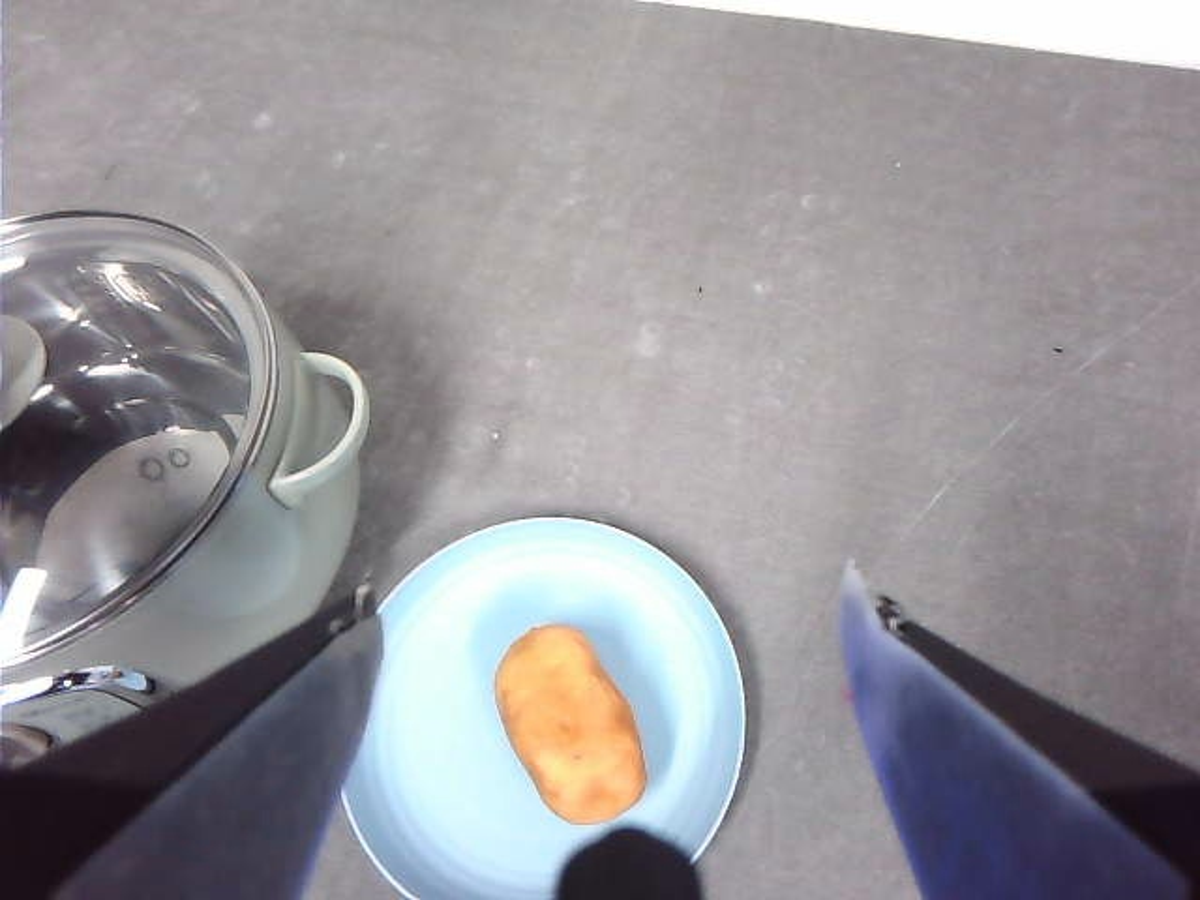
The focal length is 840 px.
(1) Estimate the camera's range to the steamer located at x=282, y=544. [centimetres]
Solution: Around 38.2 centimetres.
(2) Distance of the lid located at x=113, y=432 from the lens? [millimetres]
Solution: Around 488 millimetres.
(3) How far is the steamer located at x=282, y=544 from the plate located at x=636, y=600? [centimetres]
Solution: Around 18.3 centimetres.
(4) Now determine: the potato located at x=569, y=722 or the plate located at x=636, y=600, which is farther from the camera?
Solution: The plate.
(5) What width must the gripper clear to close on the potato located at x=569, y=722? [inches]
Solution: Around 2.1 inches.
